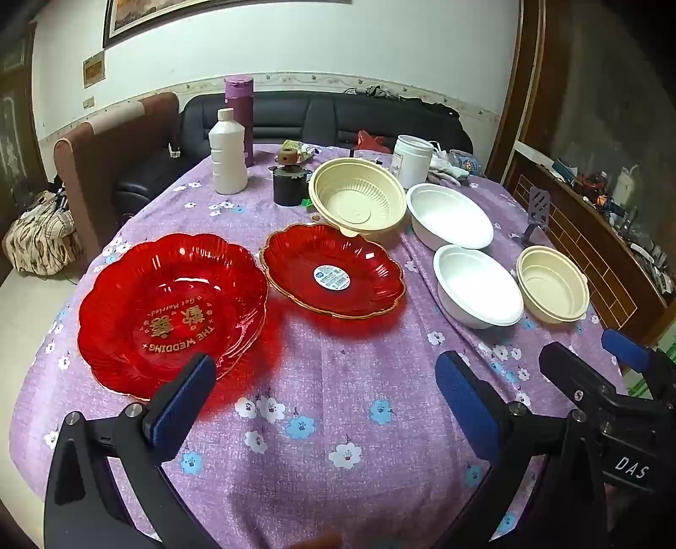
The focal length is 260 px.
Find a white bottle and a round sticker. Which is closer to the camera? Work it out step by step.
White bottle: at (228, 151), depth ≈ 39.0 cm
Round sticker: at (333, 275), depth ≈ 30.6 cm
Depths: 30.6 < 39.0
Answer: round sticker
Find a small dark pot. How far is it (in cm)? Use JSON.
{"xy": [291, 185], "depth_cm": 39.8}
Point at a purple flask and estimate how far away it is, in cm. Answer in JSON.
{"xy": [240, 114], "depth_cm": 45.2}
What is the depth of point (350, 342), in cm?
24.7
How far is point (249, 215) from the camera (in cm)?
39.3
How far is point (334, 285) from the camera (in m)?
0.293
